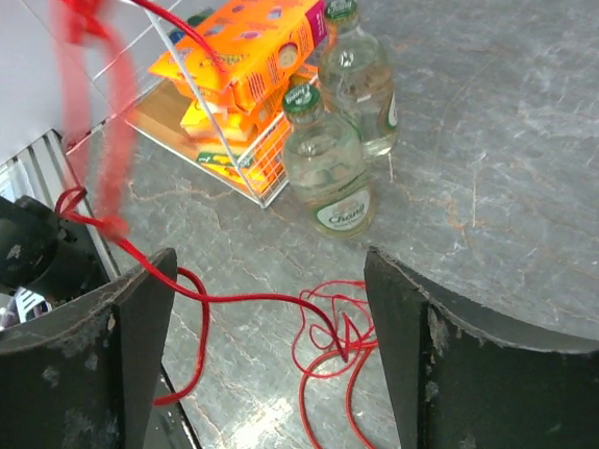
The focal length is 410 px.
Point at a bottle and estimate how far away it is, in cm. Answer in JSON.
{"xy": [324, 161], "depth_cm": 30.6}
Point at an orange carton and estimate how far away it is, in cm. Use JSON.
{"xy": [264, 32], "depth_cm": 36.7}
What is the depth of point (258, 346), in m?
0.370
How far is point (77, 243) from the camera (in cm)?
49.7
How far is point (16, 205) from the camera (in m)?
0.367
